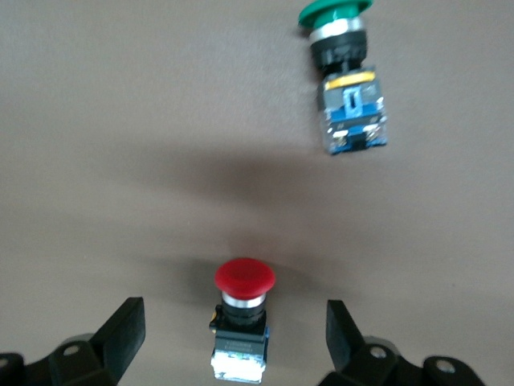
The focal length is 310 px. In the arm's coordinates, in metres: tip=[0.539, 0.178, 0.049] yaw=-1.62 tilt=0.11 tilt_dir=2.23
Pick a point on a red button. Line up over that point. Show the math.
Red button: pixel (245, 277)
Going straight down, the gripper lands at: (244, 282)
Error right in the picture: about -0.001 m
Error up in the picture: about 0.001 m
Picture right, in the arm's axes = (cos(yaw), sin(yaw)) = (cos(-1.62), sin(-1.62)) = (-0.049, -0.999)
Picture up, in the arm's axes = (-sin(yaw), cos(yaw)) = (0.999, -0.049)
Move = error right * picture right + error up * picture up = -0.001 * (-0.049, -0.999) + 0.001 * (0.999, -0.049) = (0.001, 0.001) m
New position = tip + move = (0.539, 0.178) + (0.001, 0.001) = (0.540, 0.179) m
Distance to move = sqrt(0.001^2 + 0.001^2) = 0.001 m
Already lined up (within 0.02 m)? 0.001 < 0.02, so yes
